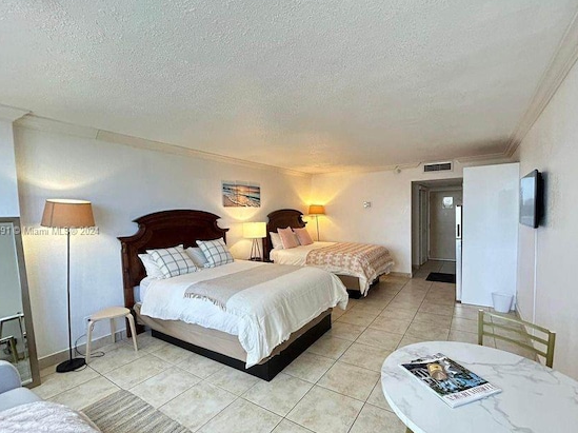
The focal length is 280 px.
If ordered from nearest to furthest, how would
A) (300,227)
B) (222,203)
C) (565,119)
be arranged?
(565,119) → (222,203) → (300,227)

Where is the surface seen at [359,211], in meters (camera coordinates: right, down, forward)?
(1.69, -0.11, 6.52)

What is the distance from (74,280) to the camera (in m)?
3.05

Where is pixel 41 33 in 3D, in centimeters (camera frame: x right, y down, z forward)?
(-130, -96, 158)

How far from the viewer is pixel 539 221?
248cm

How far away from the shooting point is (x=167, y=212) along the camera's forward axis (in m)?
3.88

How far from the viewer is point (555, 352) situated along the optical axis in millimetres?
1972

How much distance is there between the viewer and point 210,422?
6.40ft

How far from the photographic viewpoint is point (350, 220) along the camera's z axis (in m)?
6.66

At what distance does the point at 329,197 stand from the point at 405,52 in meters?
5.26

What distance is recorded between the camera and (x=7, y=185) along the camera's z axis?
2.59 m

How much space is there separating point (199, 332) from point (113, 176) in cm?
212

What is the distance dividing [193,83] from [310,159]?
123 inches

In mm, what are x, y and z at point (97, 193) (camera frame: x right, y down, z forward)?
(-2172, -252, 3276)

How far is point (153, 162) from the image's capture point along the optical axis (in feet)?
12.5

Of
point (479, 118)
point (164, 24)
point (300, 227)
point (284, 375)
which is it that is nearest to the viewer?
point (164, 24)

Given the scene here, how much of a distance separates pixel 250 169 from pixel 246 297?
10.8ft

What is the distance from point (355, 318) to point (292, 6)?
350cm

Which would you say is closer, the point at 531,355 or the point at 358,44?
the point at 358,44

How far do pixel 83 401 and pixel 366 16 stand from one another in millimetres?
3353

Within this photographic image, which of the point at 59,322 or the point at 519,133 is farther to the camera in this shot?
the point at 519,133

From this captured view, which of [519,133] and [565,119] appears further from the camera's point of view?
[519,133]

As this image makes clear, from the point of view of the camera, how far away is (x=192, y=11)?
1.40 metres
